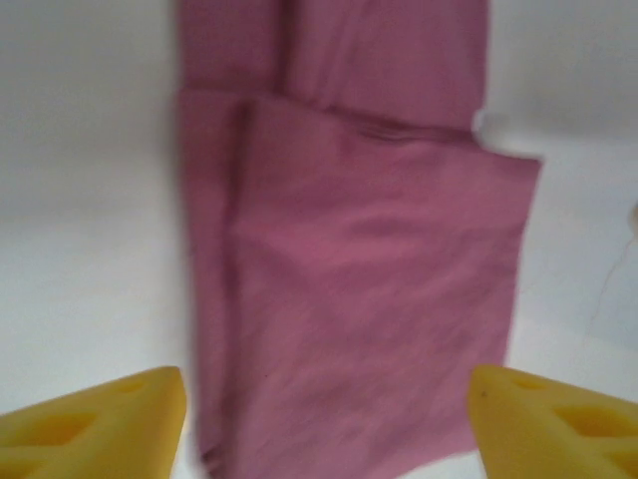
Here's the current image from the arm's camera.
1. How far is the spot at (254, 35) located from the spot at (393, 296) (mm)?
The distance from the spot at (254, 35) to the spot at (393, 296) is 133 mm.
2. Tell me how far into the scene the spot at (254, 35) sits, measured from the camera. (in mm)
Looking through the camera, the spot at (254, 35) is about 151 mm away.
3. is the camera less than 100 mm away from the spot at (367, 211)
(yes/no)
No.
